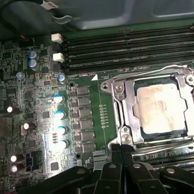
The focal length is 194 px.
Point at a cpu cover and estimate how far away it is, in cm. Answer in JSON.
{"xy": [124, 114], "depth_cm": 17.7}
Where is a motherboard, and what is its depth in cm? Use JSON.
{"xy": [36, 57], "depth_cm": 19.1}
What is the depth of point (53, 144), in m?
0.175
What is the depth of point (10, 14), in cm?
16.0
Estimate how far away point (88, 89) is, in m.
0.181
